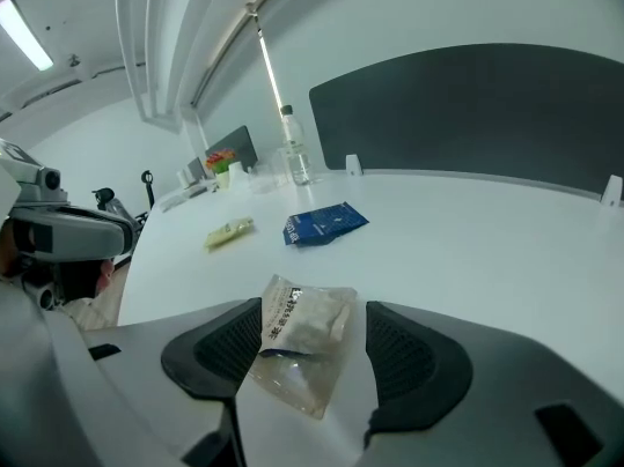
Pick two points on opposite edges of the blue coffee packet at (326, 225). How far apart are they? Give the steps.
True size ≈ 12.0 cm
Edge pixels: (284, 236), (362, 216)
Size in the image = √((362 − 284)² + (236 − 216)²) = 81 px
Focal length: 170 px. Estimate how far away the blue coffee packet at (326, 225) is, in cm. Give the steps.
Depth = focal length × true size / size in the image = 170 × 12.0 / 81 = 25.2 cm
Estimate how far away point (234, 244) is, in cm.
28.5
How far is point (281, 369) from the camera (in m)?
0.100
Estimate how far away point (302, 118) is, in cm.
84.7
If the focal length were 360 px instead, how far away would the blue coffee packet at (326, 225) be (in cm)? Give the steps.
Depth = focal length × true size / size in the image = 360 × 12.0 / 81 = 53.3 cm
